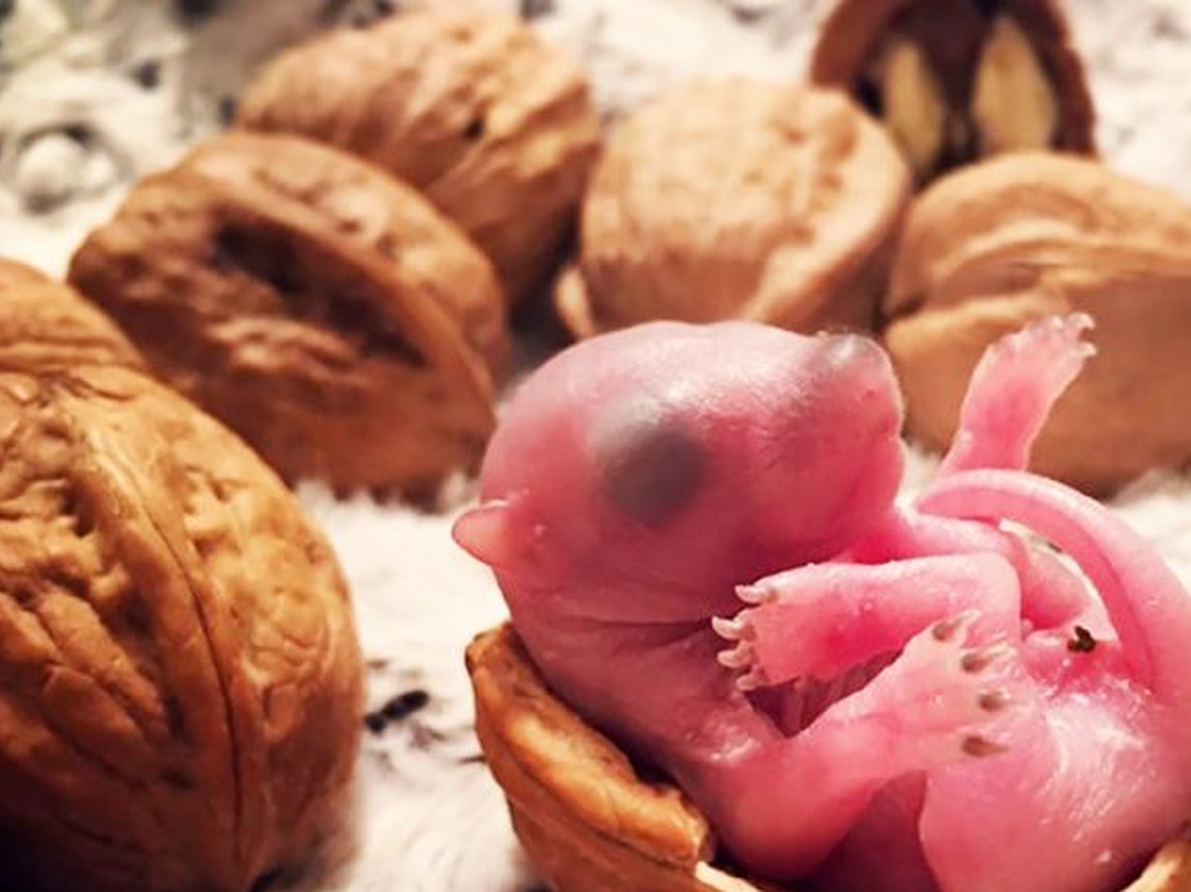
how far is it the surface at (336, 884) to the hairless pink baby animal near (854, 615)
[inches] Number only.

1.5

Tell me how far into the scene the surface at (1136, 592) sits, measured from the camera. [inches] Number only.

6.3

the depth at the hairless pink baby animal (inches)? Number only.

6.2

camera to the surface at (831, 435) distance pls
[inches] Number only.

6.3

